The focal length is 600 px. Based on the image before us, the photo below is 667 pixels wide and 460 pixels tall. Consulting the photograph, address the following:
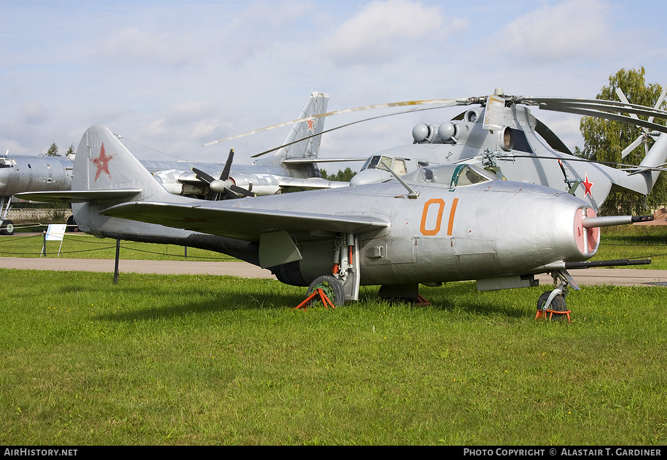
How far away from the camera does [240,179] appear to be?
121ft

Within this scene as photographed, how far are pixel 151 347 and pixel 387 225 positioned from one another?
3834mm

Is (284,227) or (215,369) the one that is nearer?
(215,369)

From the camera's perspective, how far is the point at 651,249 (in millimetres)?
24812

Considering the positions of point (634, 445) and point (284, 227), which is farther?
point (284, 227)

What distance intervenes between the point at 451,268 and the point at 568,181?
8.05 metres

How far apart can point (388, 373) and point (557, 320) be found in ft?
11.7

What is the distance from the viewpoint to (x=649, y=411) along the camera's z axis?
4371 millimetres

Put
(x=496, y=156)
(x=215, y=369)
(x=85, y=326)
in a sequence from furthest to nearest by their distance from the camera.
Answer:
(x=496, y=156) → (x=85, y=326) → (x=215, y=369)

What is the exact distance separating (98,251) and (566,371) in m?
25.0

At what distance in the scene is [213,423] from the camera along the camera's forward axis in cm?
427

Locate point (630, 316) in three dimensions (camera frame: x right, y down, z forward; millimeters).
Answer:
(4306, 1262, 8688)

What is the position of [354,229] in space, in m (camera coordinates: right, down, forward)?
(0.31, -0.01, 8.90)

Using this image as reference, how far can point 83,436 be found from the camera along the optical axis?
159 inches

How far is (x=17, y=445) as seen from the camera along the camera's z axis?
12.7 feet

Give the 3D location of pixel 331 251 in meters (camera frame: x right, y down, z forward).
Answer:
(-0.04, 0.34, 9.66)

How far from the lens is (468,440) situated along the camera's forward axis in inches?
152

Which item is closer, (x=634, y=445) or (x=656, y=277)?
(x=634, y=445)

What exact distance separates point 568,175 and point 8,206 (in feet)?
109

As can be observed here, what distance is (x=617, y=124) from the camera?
4428 centimetres

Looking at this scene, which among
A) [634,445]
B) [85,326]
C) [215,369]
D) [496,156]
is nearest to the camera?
[634,445]

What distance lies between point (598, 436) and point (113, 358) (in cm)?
475

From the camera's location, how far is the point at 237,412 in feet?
14.7
